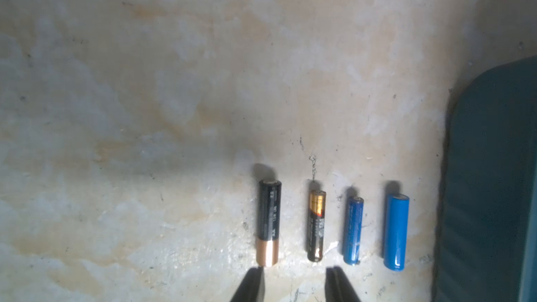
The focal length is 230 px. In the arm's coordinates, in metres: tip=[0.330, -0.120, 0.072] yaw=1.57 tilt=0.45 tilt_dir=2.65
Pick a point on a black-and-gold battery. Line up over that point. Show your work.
Black-and-gold battery: at (271, 186)
Going straight down, the gripper lands at: (282, 221)
Gap right in the image: about -0.008 m
Gap up in the image: about 0.025 m
Image right, in the arm's axes = (cos(yaw), sin(yaw)) = (cos(1.57), sin(1.57)) = (0.001, 1.000)
Image up, in the arm's axes = (-sin(yaw), cos(yaw)) = (-1.000, 0.001)
Move = gap right * image right + gap up * image up = -0.008 * (0.001, 1.000) + 0.025 * (-1.000, 0.001) = (-0.025, -0.008) m
New position = tip + move = (0.330, -0.120) + (-0.025, -0.008) = (0.305, -0.128) m
Length of the move = sqrt((-0.025)^2 + (-0.008)^2) = 0.026 m
Lined up already (within 0.02 m)? 0.026 >= 0.02, so no
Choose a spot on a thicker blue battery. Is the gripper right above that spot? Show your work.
Thicker blue battery: at (398, 201)
Going straight down, the gripper lands at: (282, 221)
Gap right in the image: about 0.076 m
Gap up in the image: about 0.011 m
Image right, in the arm's axes = (cos(yaw), sin(yaw)) = (cos(1.57), sin(1.57)) = (0.001, 1.000)
Image up, in the arm's axes = (-sin(yaw), cos(yaw)) = (-1.000, 0.001)
Move = gap right * image right + gap up * image up = 0.076 * (0.001, 1.000) + 0.011 * (-1.000, 0.001) = (-0.011, 0.076) m
New position = tip + move = (0.330, -0.120) + (-0.011, 0.076) = (0.319, -0.044) m
Length of the move = sqrt((-0.011)^2 + 0.076^2) = 0.077 m
Lined up (within 0.02 m)? 0.077 >= 0.02, so no
